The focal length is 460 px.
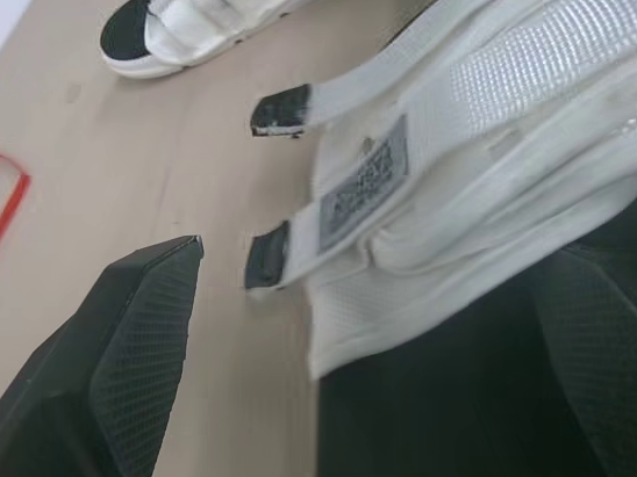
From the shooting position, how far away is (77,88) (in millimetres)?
370

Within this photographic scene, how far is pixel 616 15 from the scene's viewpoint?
3.00 inches

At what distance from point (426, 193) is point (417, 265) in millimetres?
15

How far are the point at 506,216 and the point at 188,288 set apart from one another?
6.5 centimetres

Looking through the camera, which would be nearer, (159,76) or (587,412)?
(587,412)

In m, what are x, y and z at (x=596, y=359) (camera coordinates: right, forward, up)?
(0.045, 0.074, -0.020)

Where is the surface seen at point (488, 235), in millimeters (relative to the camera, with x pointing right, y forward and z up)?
(33, 88, 1)

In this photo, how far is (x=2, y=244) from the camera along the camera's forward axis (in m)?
0.297

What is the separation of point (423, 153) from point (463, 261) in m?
0.024

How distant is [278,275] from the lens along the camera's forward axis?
13.8 centimetres

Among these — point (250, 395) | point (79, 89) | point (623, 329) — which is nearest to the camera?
point (623, 329)

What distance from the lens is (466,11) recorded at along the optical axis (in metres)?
0.099

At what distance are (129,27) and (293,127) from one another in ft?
0.708

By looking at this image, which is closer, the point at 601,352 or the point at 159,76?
the point at 601,352

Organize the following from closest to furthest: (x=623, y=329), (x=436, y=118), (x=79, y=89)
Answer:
(x=623, y=329), (x=436, y=118), (x=79, y=89)

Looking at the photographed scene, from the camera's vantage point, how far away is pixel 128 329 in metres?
0.067

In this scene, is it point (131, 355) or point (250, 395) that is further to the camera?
point (250, 395)

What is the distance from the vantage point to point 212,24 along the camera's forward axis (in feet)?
0.841

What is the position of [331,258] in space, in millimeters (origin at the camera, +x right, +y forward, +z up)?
(3, 115, -5)

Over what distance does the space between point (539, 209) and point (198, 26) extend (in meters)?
0.235

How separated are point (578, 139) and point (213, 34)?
0.234m

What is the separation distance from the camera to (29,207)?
30.6 centimetres

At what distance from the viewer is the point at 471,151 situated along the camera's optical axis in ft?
0.292
